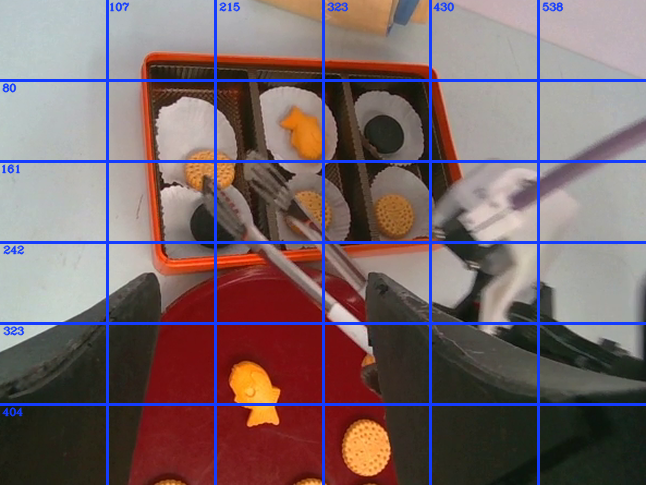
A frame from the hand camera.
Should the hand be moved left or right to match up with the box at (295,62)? right
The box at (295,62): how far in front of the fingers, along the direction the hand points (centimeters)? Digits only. 35.2
